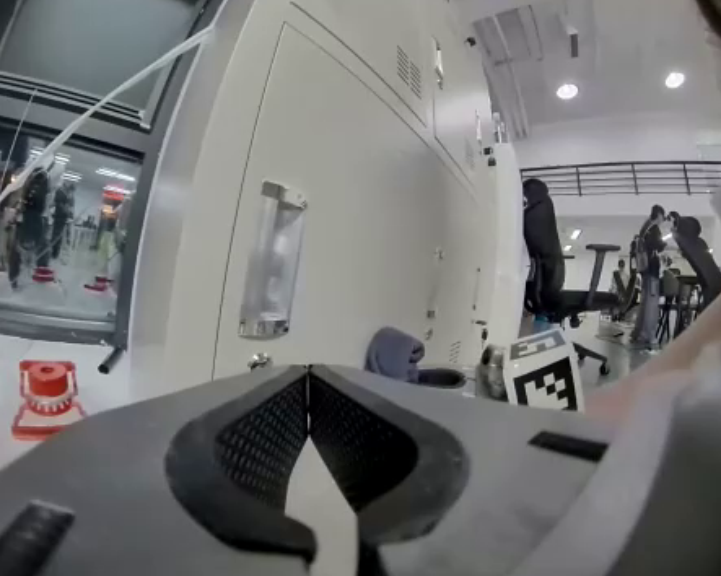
- farther from camera: point (98,153) or point (311,420)?
A) point (98,153)
B) point (311,420)
- A) point (98,153)
- Need depth of point (469,226) from the camera.
A) 53.0 cm
B) 27.4 cm
- A) 53.0 cm
- Please compare point (345,318) and point (227,108) and say which is nearer to the camera.
A) point (227,108)
B) point (345,318)
- A) point (227,108)
- Point (438,142) further away than point (218,362)?
A) No
B) Yes
- B) Yes
- If you stretched a string from point (438,142) straight to point (345,318), how long would it be?
A) 20.9 cm
B) 53.6 cm
C) 85.8 cm
D) 33.5 cm
- D) 33.5 cm
